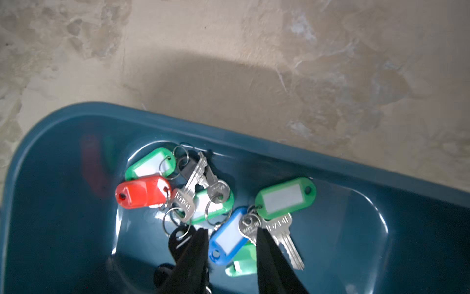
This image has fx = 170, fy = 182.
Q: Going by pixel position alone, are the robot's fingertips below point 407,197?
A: yes
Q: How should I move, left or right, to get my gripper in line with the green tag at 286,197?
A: right
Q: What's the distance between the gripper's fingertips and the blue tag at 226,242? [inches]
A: approximately 2 inches
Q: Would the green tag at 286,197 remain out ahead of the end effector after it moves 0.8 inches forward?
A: yes
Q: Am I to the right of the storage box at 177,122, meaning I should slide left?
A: yes
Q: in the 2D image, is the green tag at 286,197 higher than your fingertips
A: yes
